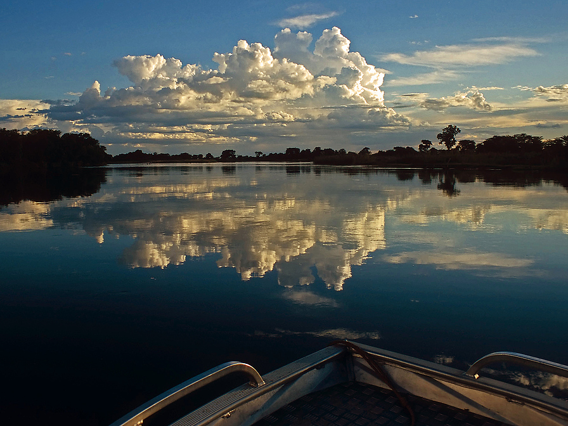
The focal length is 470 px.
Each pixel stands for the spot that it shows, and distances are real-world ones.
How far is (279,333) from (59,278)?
414cm

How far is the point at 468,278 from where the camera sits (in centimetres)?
734

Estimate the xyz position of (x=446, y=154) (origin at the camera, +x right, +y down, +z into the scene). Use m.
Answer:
(23.92, -8.63, 70.54)

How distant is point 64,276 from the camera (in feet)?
24.6

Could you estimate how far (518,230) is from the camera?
38.5 feet

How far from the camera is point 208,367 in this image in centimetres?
442

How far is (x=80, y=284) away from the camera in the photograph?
705cm

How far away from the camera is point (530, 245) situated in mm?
9945

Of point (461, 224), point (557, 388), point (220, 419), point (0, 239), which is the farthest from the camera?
point (461, 224)

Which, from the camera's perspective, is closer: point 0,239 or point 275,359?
point 275,359

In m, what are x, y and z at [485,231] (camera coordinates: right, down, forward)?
(4.85, 0.45, 11.53)

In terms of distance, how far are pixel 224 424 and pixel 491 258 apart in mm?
7214

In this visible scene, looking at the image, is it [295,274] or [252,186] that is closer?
[295,274]

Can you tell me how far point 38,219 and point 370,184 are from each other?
1925cm

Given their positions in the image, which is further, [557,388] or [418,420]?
[557,388]

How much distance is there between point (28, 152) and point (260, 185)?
63.9 meters

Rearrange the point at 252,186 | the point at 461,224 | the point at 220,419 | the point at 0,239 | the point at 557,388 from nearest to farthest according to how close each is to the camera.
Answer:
1. the point at 220,419
2. the point at 557,388
3. the point at 0,239
4. the point at 461,224
5. the point at 252,186

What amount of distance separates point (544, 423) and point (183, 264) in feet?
20.5

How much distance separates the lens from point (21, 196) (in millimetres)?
23113

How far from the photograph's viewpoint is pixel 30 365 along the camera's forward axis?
14.8 feet

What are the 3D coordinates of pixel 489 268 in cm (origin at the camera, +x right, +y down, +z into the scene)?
(341, 92, 796)

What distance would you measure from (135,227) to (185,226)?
128 cm

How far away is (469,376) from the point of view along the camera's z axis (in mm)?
3171
